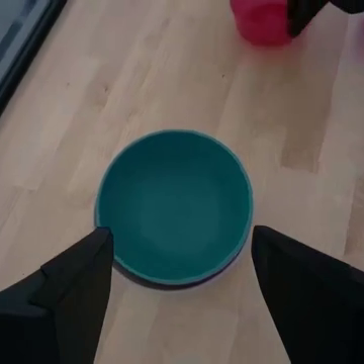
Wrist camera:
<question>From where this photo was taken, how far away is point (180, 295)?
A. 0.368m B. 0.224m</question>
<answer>A</answer>
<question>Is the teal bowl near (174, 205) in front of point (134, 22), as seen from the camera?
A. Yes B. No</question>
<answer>A</answer>
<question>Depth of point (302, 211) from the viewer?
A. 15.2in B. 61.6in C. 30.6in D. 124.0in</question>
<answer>A</answer>
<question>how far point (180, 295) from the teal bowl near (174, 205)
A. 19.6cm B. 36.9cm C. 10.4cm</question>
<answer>C</answer>
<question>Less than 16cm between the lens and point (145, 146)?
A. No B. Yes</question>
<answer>A</answer>
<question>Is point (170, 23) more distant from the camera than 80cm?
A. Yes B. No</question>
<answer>B</answer>
